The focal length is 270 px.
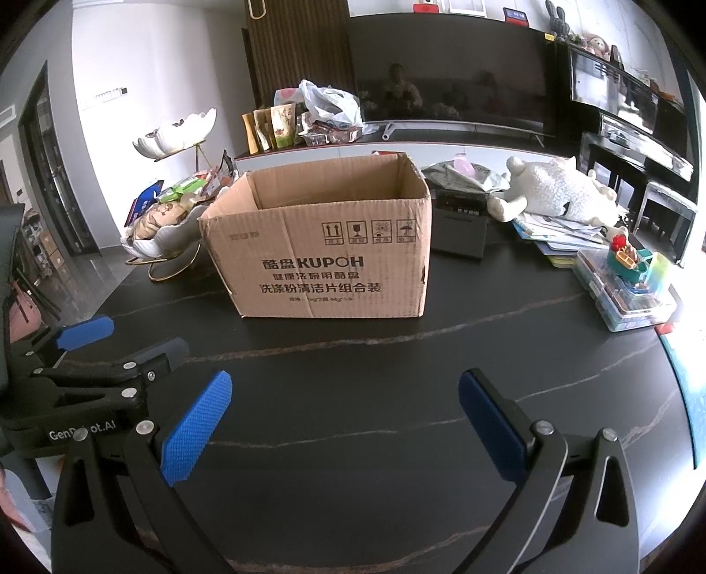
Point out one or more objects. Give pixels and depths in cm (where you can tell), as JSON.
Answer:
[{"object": "small colourful toy", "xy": [629, 261]}, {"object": "clear plastic case", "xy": [627, 305]}, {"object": "white plush toy", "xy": [556, 190], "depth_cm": 34.9}, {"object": "dark box", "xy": [459, 225], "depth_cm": 39.4}]

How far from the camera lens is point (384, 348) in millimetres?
287

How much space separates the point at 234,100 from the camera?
8.626ft

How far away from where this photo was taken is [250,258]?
270 mm

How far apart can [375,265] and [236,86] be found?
3757mm

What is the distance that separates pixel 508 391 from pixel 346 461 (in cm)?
16.8

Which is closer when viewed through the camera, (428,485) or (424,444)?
(428,485)

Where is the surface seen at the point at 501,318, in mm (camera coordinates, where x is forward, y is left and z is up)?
(290, -189, -36)

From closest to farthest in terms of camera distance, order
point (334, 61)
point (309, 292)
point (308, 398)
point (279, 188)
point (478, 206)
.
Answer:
1. point (308, 398)
2. point (309, 292)
3. point (279, 188)
4. point (478, 206)
5. point (334, 61)

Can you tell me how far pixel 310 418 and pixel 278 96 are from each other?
73.32 inches

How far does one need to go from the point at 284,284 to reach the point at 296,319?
0.202 feet

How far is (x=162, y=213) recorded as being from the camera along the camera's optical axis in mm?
378

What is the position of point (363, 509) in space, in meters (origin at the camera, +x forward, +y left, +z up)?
(0.164, -0.014, -0.177)

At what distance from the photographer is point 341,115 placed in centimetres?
124.7

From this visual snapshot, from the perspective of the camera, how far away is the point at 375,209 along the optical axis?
21.9cm

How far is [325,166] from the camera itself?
0.335m

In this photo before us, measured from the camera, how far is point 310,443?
215 millimetres

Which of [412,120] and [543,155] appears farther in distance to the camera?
[412,120]
